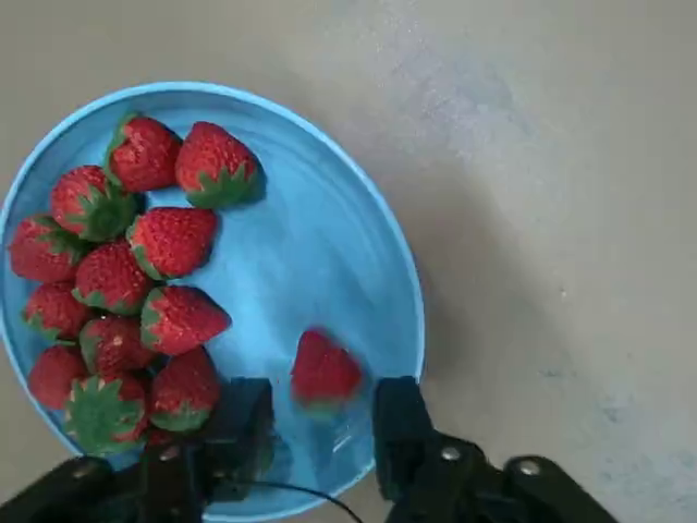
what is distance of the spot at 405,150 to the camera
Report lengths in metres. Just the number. 0.177
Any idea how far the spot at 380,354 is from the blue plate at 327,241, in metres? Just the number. 0.055
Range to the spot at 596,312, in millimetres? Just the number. 179
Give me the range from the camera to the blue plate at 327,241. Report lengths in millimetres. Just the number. 186
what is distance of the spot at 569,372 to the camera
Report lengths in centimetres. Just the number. 18.7
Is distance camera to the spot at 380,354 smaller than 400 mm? yes
